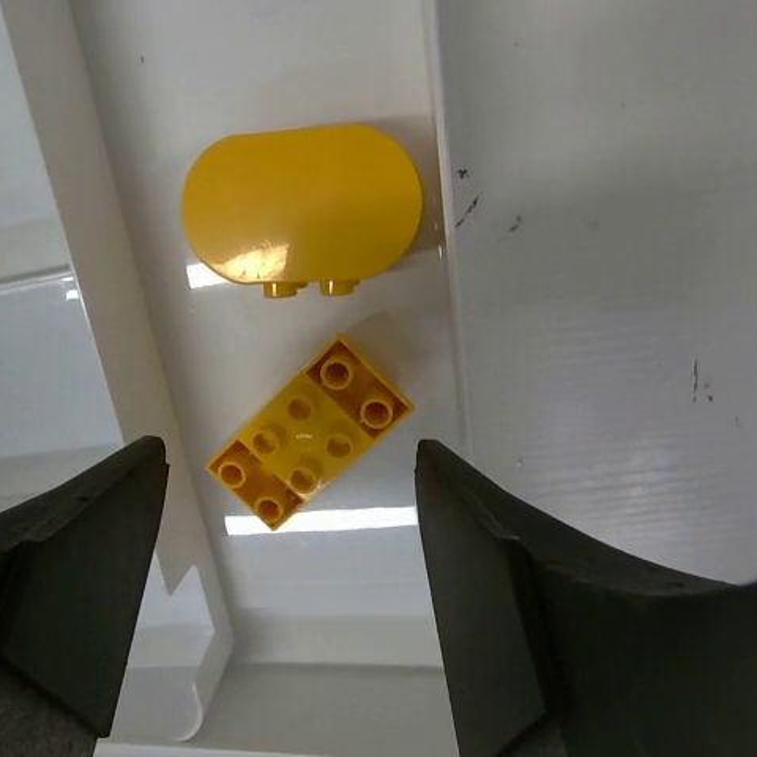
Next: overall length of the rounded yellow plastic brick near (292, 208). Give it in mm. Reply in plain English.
The true length of the rounded yellow plastic brick near (292, 208), not its pixel size, is 62 millimeters.
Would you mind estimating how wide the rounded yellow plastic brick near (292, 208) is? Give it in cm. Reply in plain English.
Side to side, the width of the rounded yellow plastic brick near (292, 208) is about 3.8 centimeters.
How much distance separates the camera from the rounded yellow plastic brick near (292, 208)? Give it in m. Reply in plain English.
Measured from the camera, the rounded yellow plastic brick near (292, 208) is 0.158 meters away.
